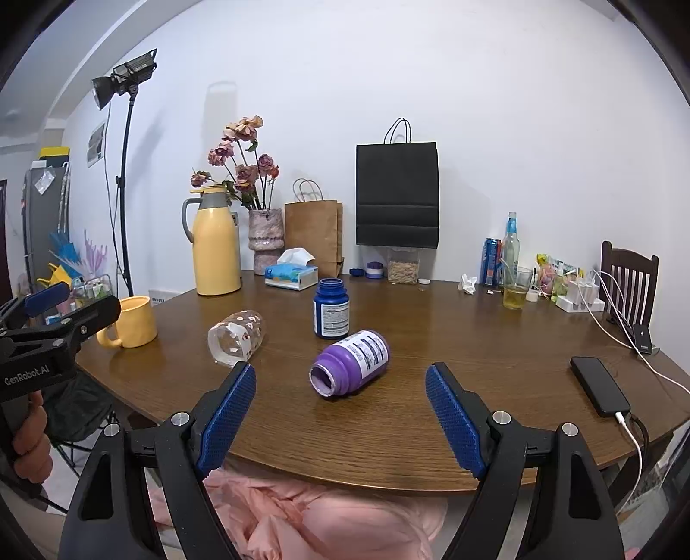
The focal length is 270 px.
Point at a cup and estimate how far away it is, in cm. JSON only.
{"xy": [235, 338], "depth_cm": 34.7}
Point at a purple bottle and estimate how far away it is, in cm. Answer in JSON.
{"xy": [351, 362], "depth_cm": 29.5}
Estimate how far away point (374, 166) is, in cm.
73.0
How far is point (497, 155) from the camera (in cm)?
70.7
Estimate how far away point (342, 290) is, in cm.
45.2
